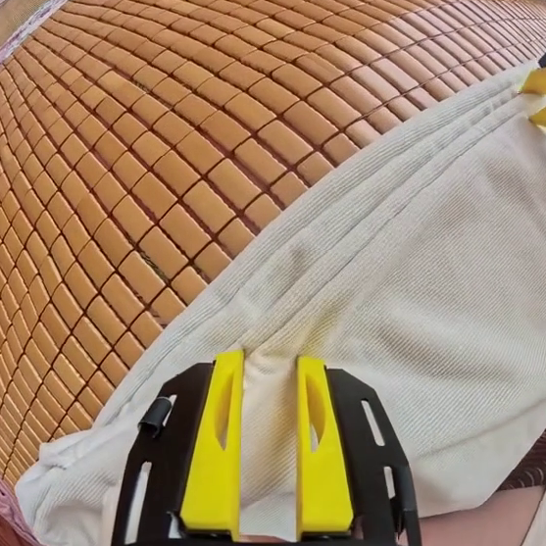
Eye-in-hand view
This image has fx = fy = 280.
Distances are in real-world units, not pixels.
The distance of the point at column 64, row 340 from the point at column 217, row 174 is about 0.181 m.
The picture puts the point at column 64, row 340 at a depth of 0.190 m.
The point at column 59, row 388 lies at roughly 0.188 m from the camera.
